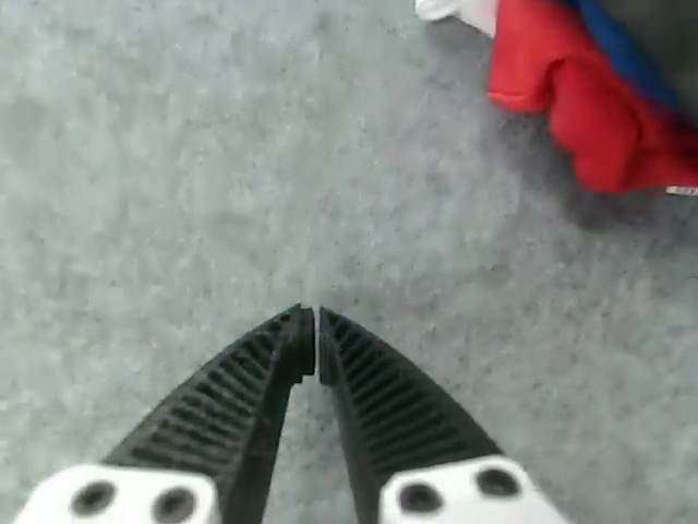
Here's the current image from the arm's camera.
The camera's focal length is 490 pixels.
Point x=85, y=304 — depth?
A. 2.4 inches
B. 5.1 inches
B

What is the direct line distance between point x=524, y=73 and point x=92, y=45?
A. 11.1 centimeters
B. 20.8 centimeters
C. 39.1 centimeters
A

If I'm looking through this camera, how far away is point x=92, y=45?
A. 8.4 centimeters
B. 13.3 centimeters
B

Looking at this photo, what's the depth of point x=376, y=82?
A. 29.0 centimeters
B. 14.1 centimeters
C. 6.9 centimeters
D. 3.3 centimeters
B

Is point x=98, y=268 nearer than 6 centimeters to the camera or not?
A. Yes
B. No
B

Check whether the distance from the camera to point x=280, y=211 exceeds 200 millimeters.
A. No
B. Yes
A

